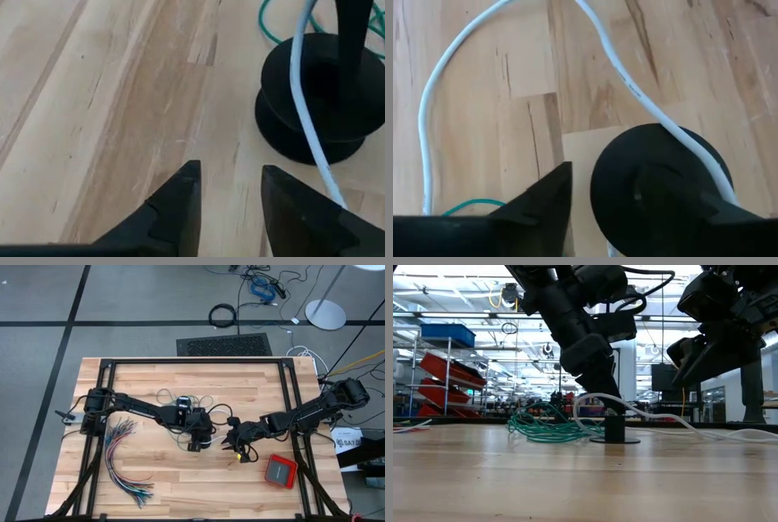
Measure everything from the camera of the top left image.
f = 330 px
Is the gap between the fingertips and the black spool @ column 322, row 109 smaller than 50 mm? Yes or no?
No

